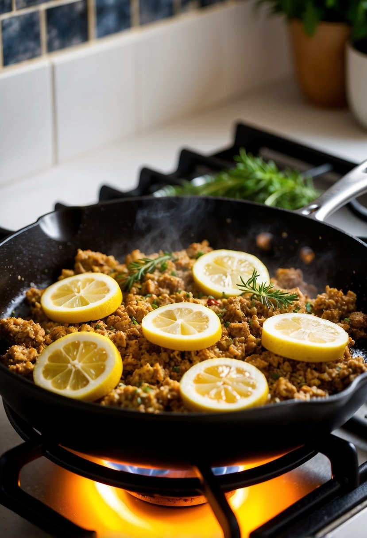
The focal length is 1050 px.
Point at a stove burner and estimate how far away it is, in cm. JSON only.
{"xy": [171, 474], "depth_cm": 78.2}
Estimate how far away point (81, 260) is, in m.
0.892
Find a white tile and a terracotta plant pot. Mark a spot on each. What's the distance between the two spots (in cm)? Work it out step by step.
White tile: pixel (95, 96), depth ~ 109.8 cm
Terracotta plant pot: pixel (321, 62), depth ~ 120.5 cm
Difference in the image plane ~ 25.7 cm
Depth difference = 120.5 - 109.8 = 10.7 cm
Straight-line distance = sqrt(difference in the image plane**2 + depth difference**2) = sqrt(25.7**2 + 10.7**2) = 27.8 cm
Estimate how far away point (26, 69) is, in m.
1.023
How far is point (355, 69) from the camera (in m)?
1.142
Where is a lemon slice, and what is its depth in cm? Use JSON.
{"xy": [222, 386], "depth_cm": 74.1}
